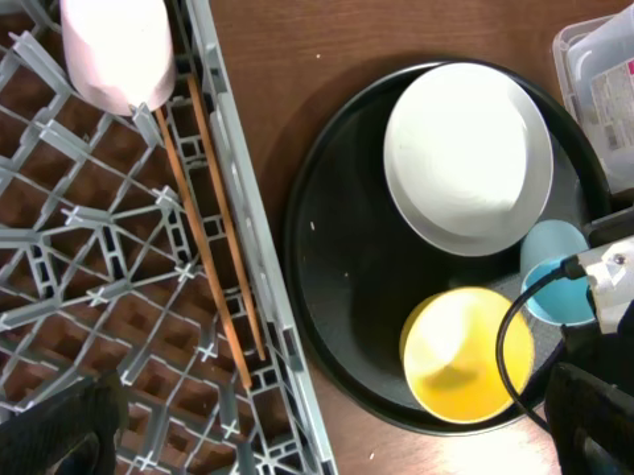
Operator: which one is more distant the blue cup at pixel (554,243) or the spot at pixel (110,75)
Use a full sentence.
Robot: In this photo, of the blue cup at pixel (554,243) and the spot at pixel (110,75), the more distant one is the blue cup at pixel (554,243).
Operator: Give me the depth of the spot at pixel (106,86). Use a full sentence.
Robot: The distance between the lens and the spot at pixel (106,86) is 29.6 centimeters.
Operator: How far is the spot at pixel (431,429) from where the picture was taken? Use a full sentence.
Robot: The camera sees the spot at pixel (431,429) at a depth of 39.6 centimeters.
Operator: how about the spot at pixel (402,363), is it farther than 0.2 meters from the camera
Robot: yes
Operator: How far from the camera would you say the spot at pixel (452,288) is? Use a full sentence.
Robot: Seen from the camera, the spot at pixel (452,288) lies at a depth of 42.0 centimeters.
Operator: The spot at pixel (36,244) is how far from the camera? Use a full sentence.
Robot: The range from the camera to the spot at pixel (36,244) is 32.6 centimeters.
